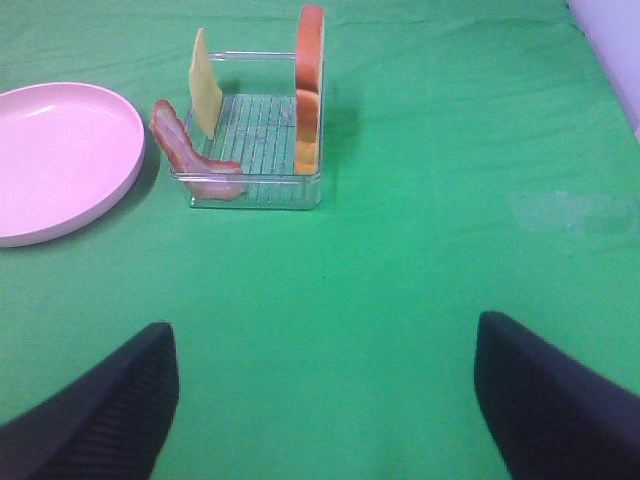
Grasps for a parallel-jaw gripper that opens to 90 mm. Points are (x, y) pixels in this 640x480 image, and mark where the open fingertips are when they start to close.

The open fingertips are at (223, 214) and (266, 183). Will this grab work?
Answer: No

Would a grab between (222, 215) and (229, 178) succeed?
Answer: No

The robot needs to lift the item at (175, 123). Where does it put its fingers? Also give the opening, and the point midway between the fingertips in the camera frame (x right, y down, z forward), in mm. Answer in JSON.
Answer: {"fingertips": [[215, 193], [231, 140]], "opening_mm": 69, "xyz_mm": [-89, -52, 461]}

